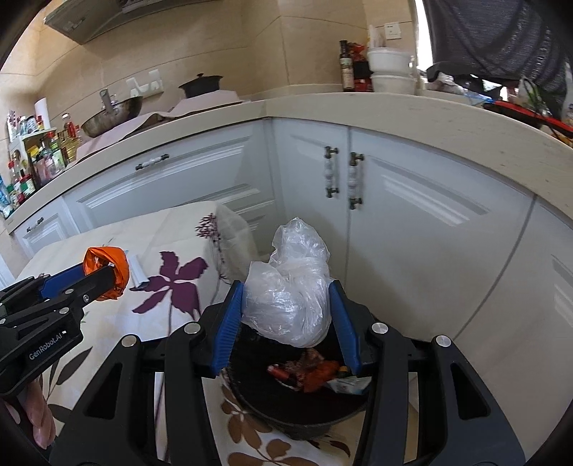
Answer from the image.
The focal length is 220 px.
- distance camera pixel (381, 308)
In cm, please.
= 47.1
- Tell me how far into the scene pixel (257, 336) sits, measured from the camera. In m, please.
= 0.404
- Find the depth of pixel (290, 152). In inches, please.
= 25.5
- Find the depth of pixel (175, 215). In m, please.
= 0.398
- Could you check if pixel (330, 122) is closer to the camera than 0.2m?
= No
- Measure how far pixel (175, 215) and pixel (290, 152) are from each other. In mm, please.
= 401
